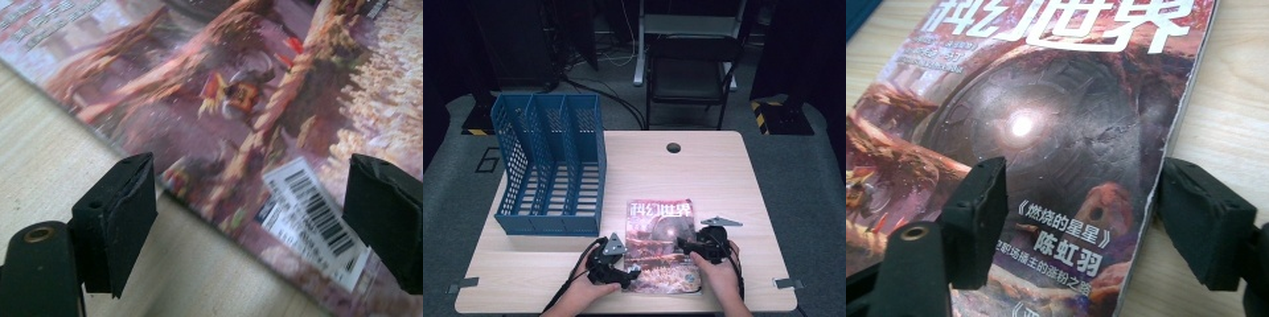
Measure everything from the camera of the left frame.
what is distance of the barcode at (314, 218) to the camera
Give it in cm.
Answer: I'd estimate 10.0 cm.
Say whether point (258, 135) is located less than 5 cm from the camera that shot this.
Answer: Nope.
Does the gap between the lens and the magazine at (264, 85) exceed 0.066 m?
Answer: Yep.
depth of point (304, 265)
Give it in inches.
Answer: I'd estimate 3.7 in.
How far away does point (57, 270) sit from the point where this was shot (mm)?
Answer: It's 50 mm away.
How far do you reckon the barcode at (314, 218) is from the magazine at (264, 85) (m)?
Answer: 0.059 m
